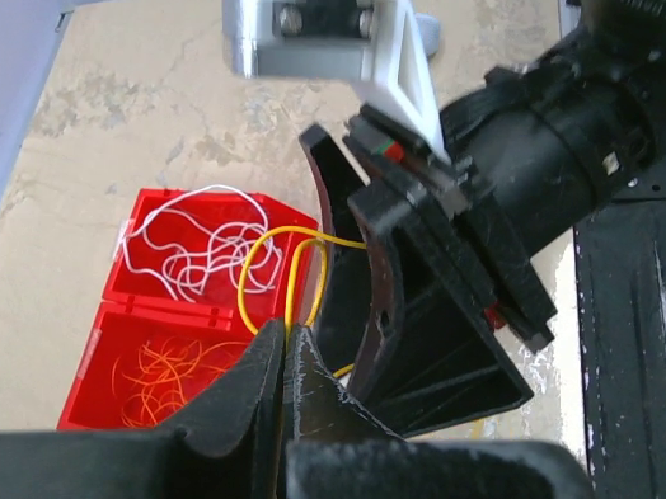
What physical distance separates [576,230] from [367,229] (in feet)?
1.249

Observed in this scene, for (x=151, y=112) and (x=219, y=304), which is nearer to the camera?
(x=219, y=304)

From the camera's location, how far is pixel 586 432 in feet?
1.309

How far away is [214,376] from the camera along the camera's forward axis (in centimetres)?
47.4

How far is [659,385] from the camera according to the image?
39.5 centimetres

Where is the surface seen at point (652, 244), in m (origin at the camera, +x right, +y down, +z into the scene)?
(0.275, -0.004, 0.434)

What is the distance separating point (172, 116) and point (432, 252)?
1.881 feet

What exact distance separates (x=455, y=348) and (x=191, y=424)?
120mm

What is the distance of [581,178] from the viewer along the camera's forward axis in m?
0.164

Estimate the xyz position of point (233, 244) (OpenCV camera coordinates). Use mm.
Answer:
(-107, -5, 528)

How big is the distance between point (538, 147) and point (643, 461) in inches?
13.29

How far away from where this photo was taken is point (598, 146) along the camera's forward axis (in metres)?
0.161

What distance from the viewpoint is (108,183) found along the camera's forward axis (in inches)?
24.30

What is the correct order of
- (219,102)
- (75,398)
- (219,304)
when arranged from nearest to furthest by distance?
(75,398)
(219,304)
(219,102)

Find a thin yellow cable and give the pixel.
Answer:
(240, 291)

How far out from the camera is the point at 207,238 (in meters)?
0.538

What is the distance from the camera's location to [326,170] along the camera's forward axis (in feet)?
0.627

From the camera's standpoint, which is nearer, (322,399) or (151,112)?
(322,399)
